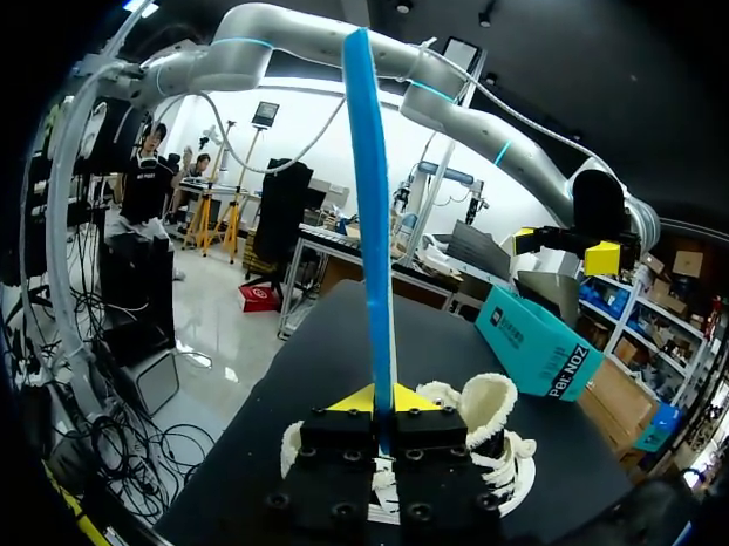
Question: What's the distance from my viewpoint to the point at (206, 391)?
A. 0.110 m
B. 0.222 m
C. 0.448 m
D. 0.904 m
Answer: D

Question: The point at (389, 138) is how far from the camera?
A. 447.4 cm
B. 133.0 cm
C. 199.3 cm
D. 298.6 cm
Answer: D

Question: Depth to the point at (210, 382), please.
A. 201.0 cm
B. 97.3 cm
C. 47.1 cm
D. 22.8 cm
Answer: B

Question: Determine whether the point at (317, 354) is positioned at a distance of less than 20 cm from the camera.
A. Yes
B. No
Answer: B

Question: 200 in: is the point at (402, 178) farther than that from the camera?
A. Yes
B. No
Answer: B

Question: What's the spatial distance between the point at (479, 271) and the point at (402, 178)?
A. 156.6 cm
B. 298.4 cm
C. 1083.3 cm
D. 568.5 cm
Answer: A

